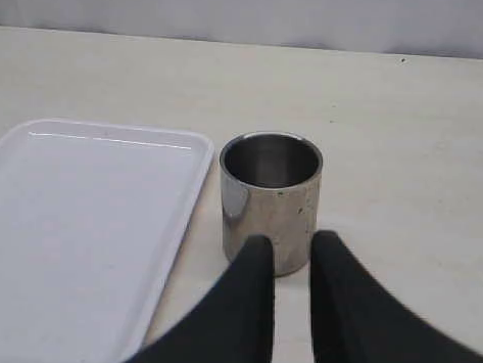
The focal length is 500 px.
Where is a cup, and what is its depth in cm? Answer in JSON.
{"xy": [271, 195], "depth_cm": 32.0}
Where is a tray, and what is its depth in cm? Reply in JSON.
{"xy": [58, 234], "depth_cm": 37.5}
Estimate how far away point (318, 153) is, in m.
0.34
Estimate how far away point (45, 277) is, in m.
0.34
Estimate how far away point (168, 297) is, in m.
0.34
